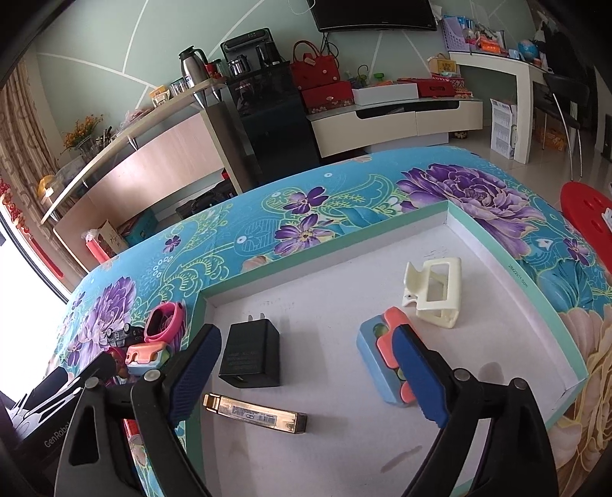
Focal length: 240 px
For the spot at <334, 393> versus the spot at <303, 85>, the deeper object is the spot at <303, 85>.
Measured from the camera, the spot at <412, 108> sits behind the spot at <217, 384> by 90 cm.
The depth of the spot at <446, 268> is 16 cm.
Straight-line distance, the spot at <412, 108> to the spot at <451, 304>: 145 cm.
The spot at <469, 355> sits 13 cm from the camera.
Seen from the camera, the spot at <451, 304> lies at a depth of 14 cm.
